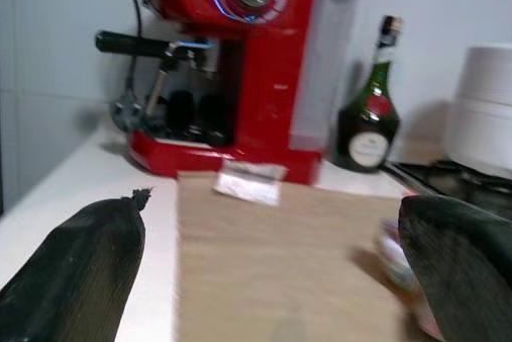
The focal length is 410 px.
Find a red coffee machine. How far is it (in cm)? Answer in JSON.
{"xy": [261, 9], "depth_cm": 45.0}
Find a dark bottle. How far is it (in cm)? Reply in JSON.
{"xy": [369, 120], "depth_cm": 62.2}
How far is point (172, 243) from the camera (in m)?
0.336
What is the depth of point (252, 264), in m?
0.321
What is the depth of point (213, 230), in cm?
36.9
